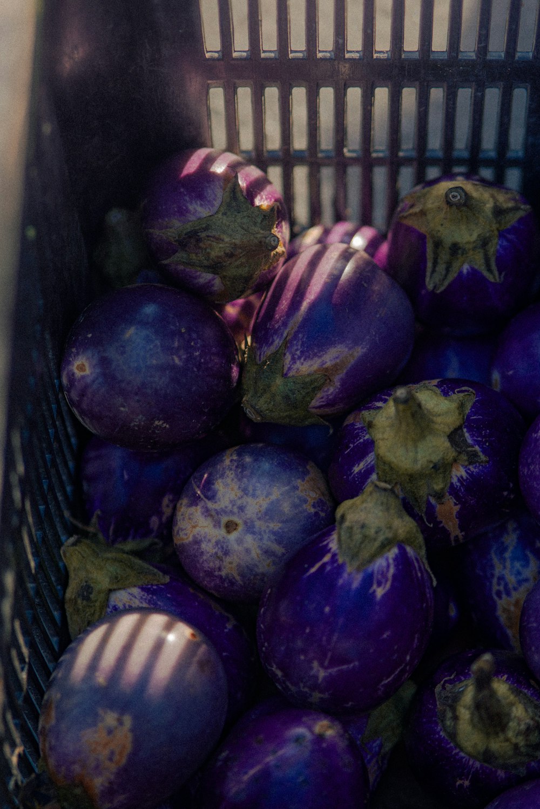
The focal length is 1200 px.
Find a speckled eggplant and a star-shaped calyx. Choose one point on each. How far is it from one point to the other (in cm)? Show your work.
Speckled eggplant: at (467, 483), depth ≈ 58.4 cm
Star-shaped calyx: at (460, 226), depth ≈ 63.7 cm
Difference across the image ≈ 13.3 cm
Depth difference = 63.7 - 58.4 = 5.3 cm
Straight-line distance = sqrt(difference across the image^2 + depth difference^2) = sqrt(13.3^2 + 5.3^2) = 14.3 cm
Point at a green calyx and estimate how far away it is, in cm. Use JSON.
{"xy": [422, 441], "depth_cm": 57.8}
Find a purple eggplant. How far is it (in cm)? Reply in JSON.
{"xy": [349, 611], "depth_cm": 53.4}
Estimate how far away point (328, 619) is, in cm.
53.5
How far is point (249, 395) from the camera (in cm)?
62.3
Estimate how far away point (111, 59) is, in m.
0.65
